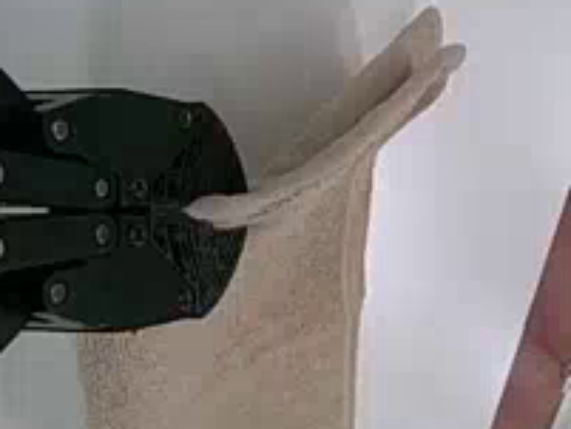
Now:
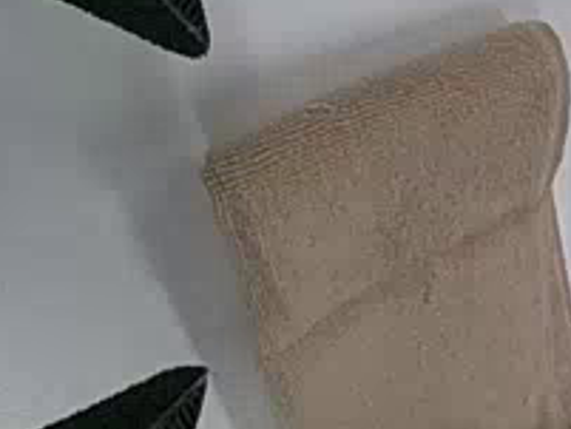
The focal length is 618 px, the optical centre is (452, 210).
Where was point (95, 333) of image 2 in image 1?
out of view
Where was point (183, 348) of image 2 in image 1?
out of view
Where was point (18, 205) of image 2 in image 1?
out of view
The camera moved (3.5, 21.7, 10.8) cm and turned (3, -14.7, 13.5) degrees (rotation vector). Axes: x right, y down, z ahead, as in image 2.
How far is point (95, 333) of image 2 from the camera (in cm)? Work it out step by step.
Same point in image 1: out of view, so can't triangulate
Depth by eye ~ 21.9 cm
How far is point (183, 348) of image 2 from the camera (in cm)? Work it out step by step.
Same point in image 1: out of view, so can't triangulate
Depth by eye ~ 24.2 cm
